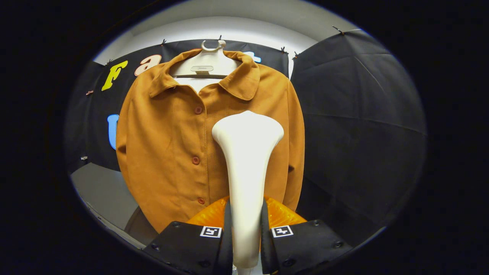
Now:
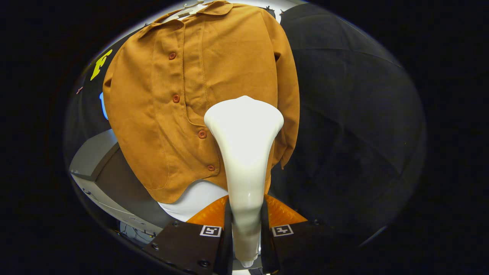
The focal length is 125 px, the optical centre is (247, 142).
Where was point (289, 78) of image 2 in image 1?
[296, 184]
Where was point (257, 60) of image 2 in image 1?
[274, 176]
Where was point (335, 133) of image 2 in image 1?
[329, 202]
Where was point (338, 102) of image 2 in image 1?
[336, 176]
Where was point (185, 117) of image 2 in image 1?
hidden
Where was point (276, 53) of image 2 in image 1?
[291, 165]
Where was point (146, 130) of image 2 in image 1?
[170, 212]
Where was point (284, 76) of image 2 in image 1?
[293, 184]
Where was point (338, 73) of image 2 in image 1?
[341, 148]
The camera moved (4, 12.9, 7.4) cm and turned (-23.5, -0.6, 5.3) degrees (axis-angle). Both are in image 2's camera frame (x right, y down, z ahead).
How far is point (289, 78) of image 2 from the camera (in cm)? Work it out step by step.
Same point in image 1: (296, 184)
Lens distortion: too large to triangulate
Depth: about 20.1 cm
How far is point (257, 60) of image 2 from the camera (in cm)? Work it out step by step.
Same point in image 1: (274, 176)
Lens distortion: too large to triangulate
Depth: about 16.6 cm
